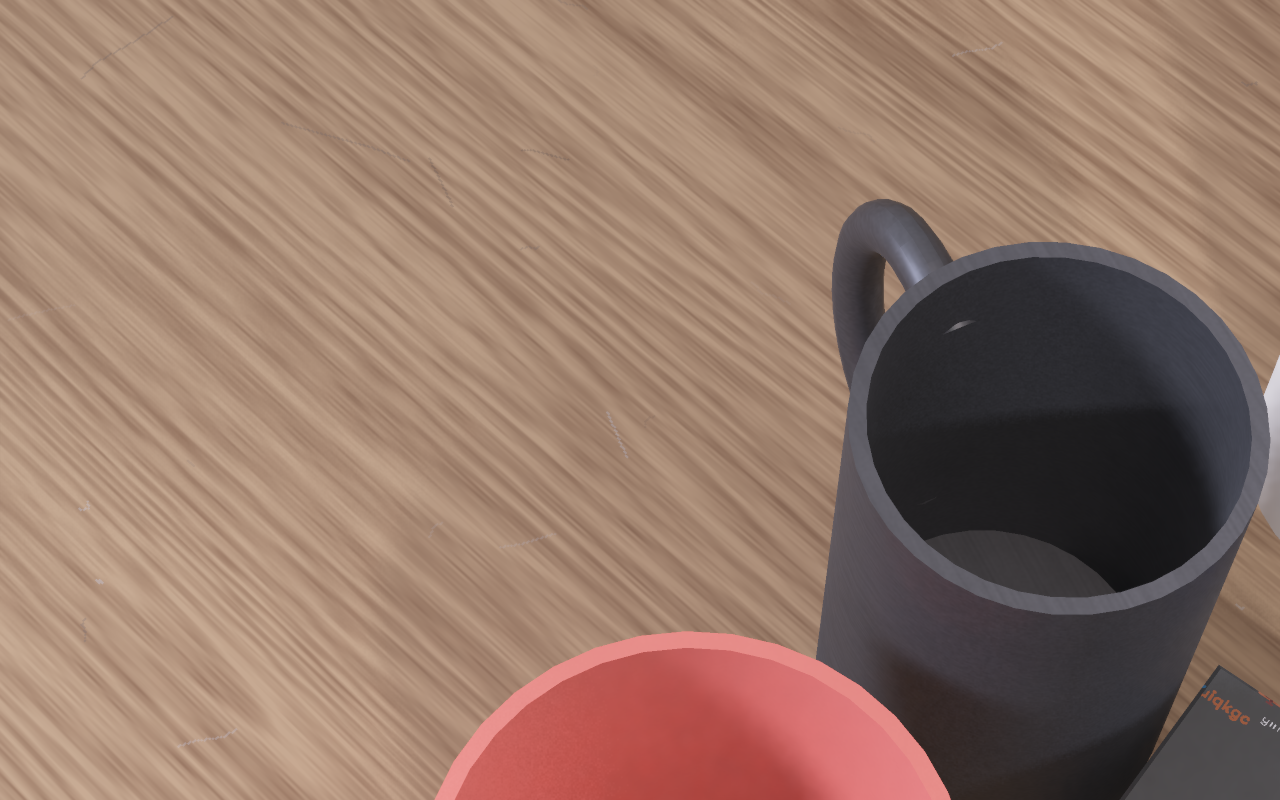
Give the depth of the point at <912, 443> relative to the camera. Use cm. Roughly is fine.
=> 53 centimetres
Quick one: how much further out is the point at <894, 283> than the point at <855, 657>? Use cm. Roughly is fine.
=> 10 centimetres
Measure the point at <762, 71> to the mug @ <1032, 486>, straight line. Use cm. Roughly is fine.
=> 13 centimetres
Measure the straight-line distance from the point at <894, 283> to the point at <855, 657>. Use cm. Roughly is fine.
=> 12 centimetres
